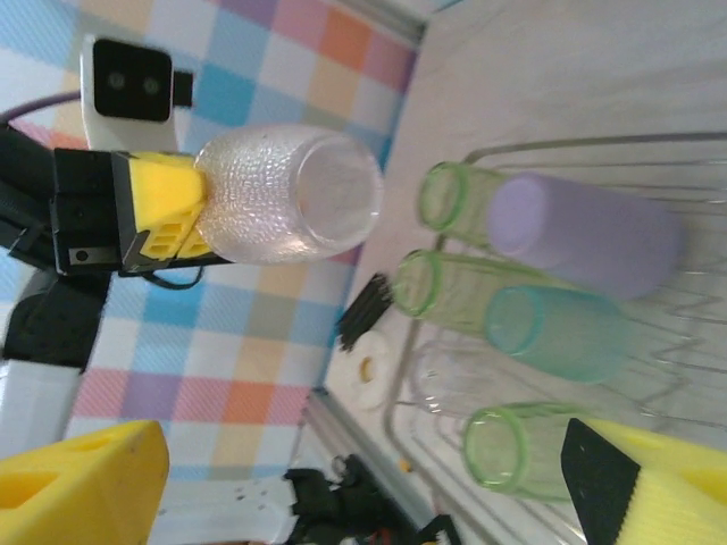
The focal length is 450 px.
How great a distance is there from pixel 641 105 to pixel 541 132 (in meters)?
0.113

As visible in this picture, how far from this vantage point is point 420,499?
560 millimetres

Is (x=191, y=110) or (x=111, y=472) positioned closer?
(x=111, y=472)

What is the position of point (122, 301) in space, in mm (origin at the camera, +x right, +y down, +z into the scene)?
(-382, 44, 719)

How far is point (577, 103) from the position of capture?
0.476m

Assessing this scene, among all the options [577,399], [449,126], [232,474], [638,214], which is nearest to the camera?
[638,214]

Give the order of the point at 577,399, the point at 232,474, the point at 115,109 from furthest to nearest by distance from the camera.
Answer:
the point at 232,474 → the point at 577,399 → the point at 115,109

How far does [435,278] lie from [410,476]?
1.117 feet

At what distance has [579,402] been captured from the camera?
0.406m

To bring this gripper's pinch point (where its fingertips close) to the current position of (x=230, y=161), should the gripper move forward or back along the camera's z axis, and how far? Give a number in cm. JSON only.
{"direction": "forward", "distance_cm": 10.6}

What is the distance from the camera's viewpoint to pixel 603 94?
1.479 feet

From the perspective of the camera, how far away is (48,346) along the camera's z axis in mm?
324

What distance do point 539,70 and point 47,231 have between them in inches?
21.03

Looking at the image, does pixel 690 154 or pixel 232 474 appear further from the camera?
pixel 232 474

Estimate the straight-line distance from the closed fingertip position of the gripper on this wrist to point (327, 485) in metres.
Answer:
0.554

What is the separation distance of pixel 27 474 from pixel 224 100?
0.750 meters

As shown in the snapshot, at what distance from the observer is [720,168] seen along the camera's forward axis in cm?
34.6

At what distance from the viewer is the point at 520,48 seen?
1.869 feet

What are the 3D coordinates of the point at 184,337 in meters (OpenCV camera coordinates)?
(-0.301, 0.110, 0.772)

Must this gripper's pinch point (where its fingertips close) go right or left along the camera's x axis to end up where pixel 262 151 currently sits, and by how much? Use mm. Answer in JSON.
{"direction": "left", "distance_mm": 42}

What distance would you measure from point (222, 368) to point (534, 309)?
635 millimetres

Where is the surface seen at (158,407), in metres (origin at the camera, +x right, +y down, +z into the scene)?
(-0.349, 0.232, 0.775)

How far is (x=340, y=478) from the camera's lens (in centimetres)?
71.4

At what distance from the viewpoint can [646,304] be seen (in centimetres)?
37.3

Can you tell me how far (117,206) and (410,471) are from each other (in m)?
0.496

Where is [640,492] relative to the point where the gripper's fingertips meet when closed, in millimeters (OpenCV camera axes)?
(42, -1, -24)
